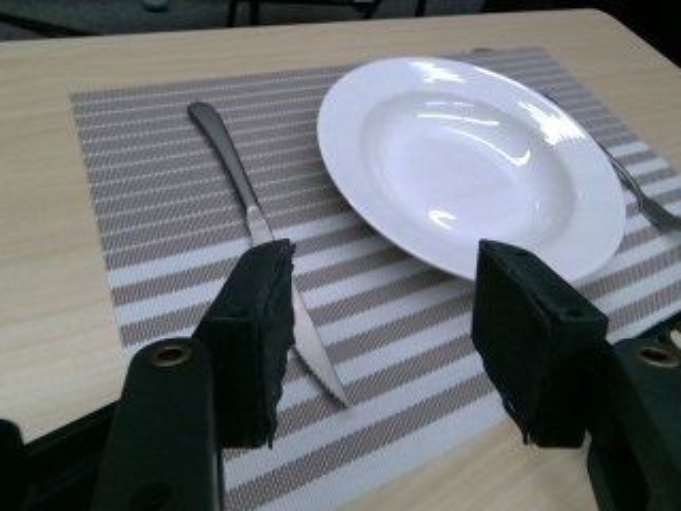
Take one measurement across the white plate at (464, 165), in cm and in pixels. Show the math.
Physical size ≈ 20.5 cm
Opposite edges: (324, 98), (615, 244)
Apparent size = √((615 − 324)² + (244 − 98)²) = 326 px
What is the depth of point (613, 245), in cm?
27.9
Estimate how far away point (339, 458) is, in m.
0.213
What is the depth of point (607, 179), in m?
0.319
